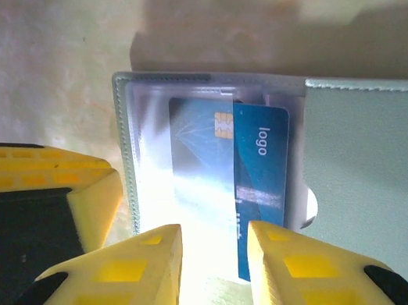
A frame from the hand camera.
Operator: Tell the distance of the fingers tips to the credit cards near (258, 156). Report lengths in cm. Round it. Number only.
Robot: 4
